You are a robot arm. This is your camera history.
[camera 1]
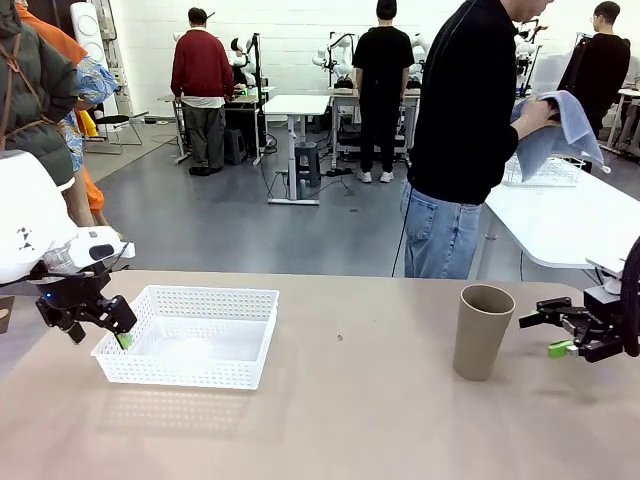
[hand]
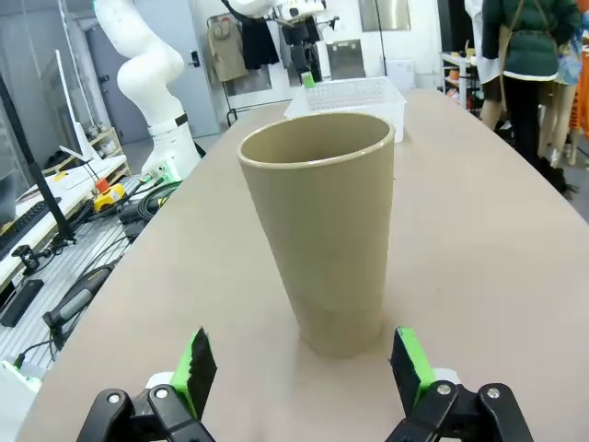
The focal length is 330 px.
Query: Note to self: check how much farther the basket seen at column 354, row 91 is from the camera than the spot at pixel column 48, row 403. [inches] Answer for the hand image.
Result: About 20.9 inches.
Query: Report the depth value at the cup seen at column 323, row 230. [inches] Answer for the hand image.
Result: About 6.4 inches.
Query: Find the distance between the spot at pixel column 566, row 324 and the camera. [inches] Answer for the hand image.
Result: About 8.0 inches.
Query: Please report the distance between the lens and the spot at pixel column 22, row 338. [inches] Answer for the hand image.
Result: About 19.4 inches.
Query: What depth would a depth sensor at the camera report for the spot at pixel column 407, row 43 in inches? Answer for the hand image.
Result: About 135.4 inches.
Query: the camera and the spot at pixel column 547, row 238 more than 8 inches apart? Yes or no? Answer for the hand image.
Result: Yes.
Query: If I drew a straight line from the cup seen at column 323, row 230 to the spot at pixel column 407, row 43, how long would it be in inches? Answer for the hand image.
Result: About 165.8 inches.
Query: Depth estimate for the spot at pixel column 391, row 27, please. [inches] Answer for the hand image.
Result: About 131.6 inches.
